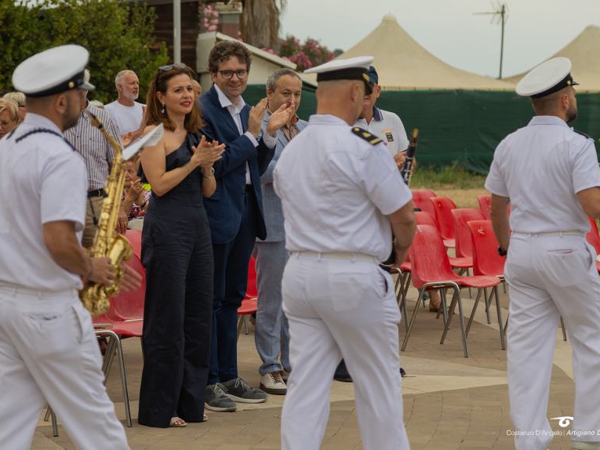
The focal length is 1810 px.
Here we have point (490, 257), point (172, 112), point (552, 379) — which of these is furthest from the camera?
point (490, 257)

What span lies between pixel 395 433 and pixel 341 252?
852 millimetres

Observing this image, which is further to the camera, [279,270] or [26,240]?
[279,270]

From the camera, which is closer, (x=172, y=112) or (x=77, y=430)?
(x=77, y=430)

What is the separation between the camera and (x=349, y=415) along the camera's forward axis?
10.9m

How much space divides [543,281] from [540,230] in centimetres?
26

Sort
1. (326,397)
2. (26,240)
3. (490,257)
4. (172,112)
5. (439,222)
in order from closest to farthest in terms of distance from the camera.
(26,240) < (326,397) < (172,112) < (490,257) < (439,222)

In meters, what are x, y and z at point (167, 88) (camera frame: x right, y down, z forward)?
(-0.75, -0.78, 10.27)

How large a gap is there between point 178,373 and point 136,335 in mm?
1104

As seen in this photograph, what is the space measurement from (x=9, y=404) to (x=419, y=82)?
42431 millimetres

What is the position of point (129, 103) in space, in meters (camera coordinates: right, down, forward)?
(-1.88, -1.34, 19.82)

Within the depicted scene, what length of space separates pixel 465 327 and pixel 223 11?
38.3 m

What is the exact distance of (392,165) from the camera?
7544 mm

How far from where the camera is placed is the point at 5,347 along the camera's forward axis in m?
6.86

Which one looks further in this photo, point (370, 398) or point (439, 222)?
point (439, 222)

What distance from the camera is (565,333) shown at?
624 inches

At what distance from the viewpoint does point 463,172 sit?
41.0 metres

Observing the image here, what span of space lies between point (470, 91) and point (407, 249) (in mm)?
33385

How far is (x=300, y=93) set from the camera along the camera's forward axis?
481 inches

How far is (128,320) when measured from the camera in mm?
11872

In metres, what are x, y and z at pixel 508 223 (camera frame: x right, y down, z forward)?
(1.15, -0.01, 9.94)

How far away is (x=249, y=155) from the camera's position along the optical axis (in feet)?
35.8

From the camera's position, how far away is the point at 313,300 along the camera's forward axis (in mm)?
7652
